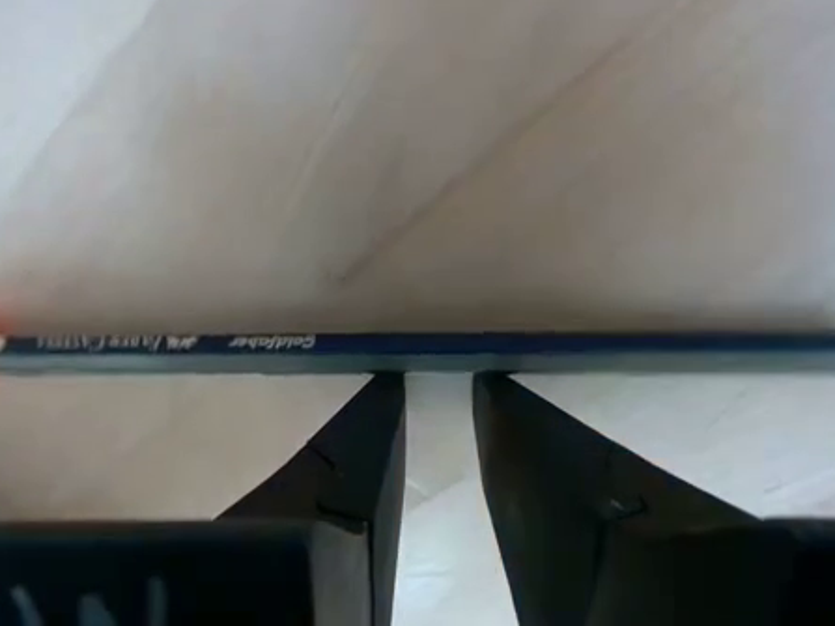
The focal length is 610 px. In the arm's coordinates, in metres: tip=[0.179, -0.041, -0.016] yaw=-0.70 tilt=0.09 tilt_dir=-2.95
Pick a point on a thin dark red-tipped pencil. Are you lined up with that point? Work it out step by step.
Thin dark red-tipped pencil: at (413, 348)
Spot straight below the gripper: (436, 397)
Error right in the image: about -0.005 m
Error up in the image: about 0.013 m
Image right, in the arm's axes = (cos(yaw), sin(yaw)) = (cos(-0.70), sin(-0.70)) = (0.765, -0.644)
Image up, in the arm's axes = (-sin(yaw), cos(yaw)) = (0.644, 0.765)
Move = error right * image right + error up * image up = -0.005 * (0.765, -0.644) + 0.013 * (0.644, 0.765) = (0.005, 0.013) m
Target = tip + move = (0.179, -0.041) + (0.005, 0.013) = (0.184, -0.028) m
Length of the move = sqrt(0.005^2 + 0.013^2) = 0.014 m
Lined up (within 0.02 m)? 0.014 < 0.02, so yes
